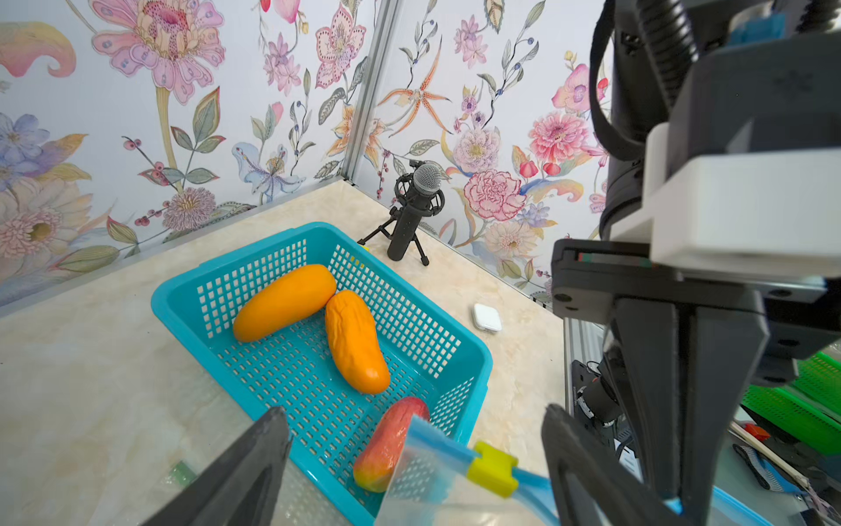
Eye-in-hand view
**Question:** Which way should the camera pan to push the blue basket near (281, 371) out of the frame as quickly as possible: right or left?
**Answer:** Right.

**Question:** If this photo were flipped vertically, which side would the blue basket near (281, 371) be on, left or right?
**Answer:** Left.

